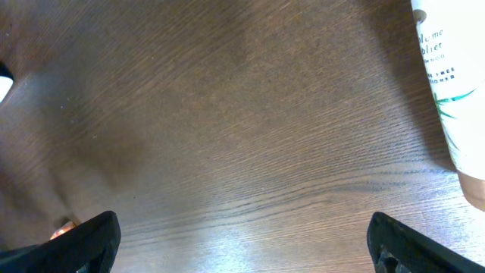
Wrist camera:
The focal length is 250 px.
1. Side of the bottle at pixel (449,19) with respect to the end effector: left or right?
right
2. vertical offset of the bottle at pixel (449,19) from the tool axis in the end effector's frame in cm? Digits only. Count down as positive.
-7.3
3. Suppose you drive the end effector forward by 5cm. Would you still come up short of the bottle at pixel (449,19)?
yep
